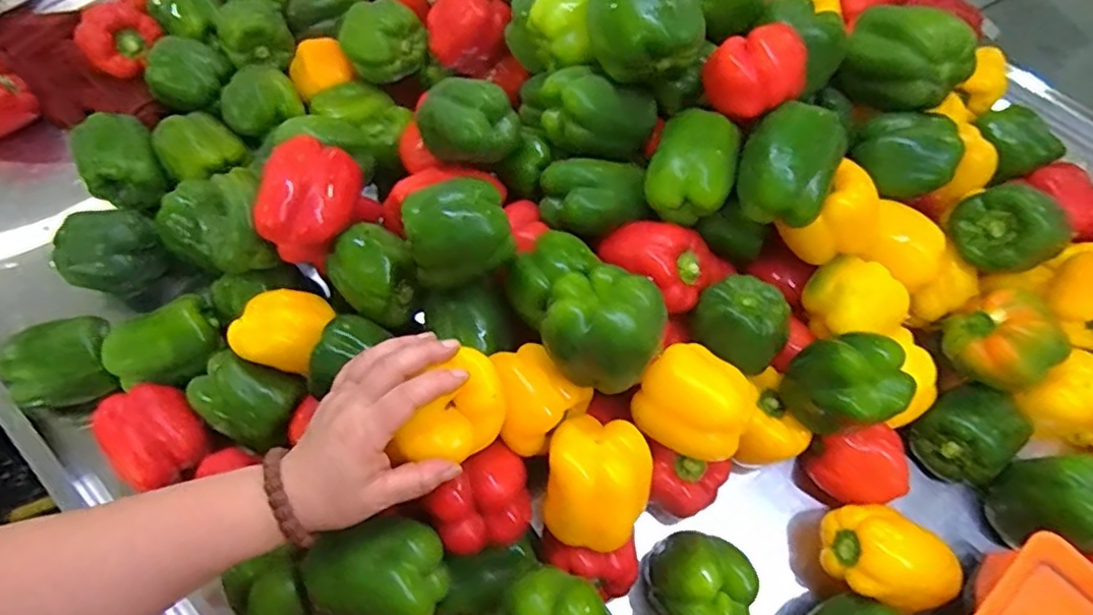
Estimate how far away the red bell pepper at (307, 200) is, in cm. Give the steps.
Endpoints: (325, 144), (283, 261)
Actual size: about 10.5 cm
Size in pixels = sqrt((325 - 283)^2 + (261 - 144)^2) = 124 px
Focal length: about 620 px
Distance = focal length * actual size / size in pixels = 620 * 10.5 / 124 = 52.5 cm
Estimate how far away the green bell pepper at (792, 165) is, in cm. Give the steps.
Endpoints: (813, 104), (761, 223)
Actual size: about 10.3 cm
Size in pixels = sqrt((813 - 761)^2 + (223 - 104)^2) = 130 px
Distance = focal length * actual size / size in pixels = 620 * 10.3 / 130 = 49.1 cm
